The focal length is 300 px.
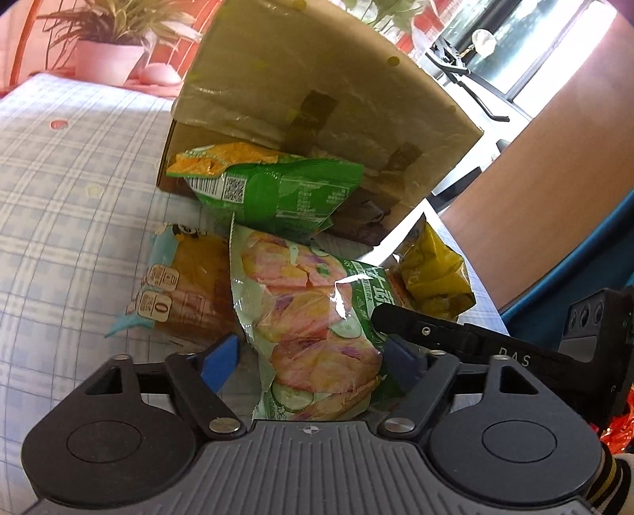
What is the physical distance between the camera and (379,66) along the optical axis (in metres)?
0.196

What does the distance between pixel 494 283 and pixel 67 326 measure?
0.712 metres

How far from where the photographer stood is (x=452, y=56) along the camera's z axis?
108.9 centimetres

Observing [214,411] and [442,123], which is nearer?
[214,411]

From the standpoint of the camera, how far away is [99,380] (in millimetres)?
71

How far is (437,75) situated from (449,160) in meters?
1.384

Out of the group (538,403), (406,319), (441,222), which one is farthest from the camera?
(441,222)

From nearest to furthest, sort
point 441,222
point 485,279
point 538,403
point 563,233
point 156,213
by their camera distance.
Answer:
point 538,403 < point 156,213 < point 563,233 < point 485,279 < point 441,222

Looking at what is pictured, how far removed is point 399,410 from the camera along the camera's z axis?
0.212 feet

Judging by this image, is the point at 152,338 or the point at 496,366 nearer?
the point at 496,366

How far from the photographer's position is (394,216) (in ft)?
1.167

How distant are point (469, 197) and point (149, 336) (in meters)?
0.735

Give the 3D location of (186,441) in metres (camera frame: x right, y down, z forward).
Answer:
(-0.027, 0.037, 0.051)

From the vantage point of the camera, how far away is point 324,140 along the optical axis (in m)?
0.252

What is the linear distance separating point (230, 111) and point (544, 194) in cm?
63.0

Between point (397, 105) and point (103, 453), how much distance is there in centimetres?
29.2

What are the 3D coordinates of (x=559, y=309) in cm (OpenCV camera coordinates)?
(49.9, 8.4, 43.2)

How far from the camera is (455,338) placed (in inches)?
5.63

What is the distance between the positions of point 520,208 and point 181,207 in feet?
2.147

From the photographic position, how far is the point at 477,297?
0.501 metres

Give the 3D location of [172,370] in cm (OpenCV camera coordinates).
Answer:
(-4.4, 3.3, 8.3)

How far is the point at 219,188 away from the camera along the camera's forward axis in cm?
18.7

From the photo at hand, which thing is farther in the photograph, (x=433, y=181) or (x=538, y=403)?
(x=433, y=181)
